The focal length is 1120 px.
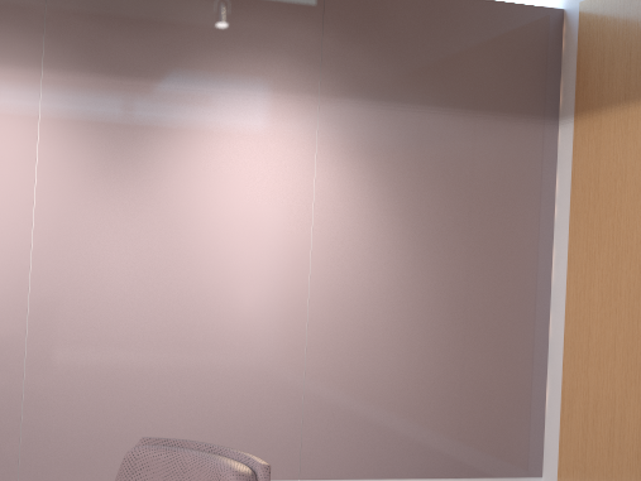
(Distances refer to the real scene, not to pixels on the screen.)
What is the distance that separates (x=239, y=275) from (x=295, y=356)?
22.4 inches

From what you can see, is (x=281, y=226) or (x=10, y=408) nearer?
(x=10, y=408)

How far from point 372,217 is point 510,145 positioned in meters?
1.00

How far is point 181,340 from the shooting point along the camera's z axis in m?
6.27

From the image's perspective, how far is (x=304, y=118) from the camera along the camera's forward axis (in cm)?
647

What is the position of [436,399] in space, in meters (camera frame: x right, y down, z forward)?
(0.70, 0.95, 6.70)

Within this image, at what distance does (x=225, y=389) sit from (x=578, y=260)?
2196 millimetres

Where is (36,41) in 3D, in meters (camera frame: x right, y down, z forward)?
(-1.53, -1.07, 6.06)

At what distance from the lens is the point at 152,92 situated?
20.4ft

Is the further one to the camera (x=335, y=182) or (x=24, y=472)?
(x=335, y=182)

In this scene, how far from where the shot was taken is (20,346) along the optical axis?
19.8ft

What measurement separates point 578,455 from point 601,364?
586 millimetres

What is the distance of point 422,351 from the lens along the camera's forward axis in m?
6.67

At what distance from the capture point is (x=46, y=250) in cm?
607

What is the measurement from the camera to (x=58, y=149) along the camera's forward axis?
609 centimetres

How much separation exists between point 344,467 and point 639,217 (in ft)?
7.24

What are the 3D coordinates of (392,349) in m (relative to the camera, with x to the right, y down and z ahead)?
(0.43, 0.64, 6.62)

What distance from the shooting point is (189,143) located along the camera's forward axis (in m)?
6.29

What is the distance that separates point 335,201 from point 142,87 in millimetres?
1277

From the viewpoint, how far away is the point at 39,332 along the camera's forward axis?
6.06 meters
